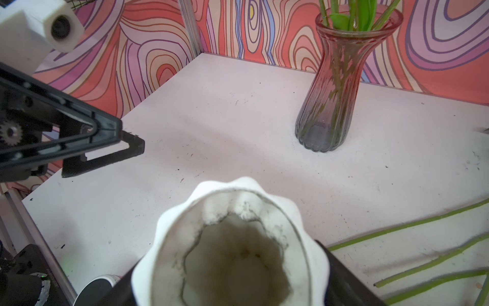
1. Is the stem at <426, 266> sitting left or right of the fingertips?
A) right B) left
A) right
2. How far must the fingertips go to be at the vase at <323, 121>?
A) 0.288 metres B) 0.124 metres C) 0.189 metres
A) 0.288 metres
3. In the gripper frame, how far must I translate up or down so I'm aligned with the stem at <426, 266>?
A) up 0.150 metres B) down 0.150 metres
B) down 0.150 metres
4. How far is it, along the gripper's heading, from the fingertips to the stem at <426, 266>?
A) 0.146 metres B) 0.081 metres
B) 0.081 metres
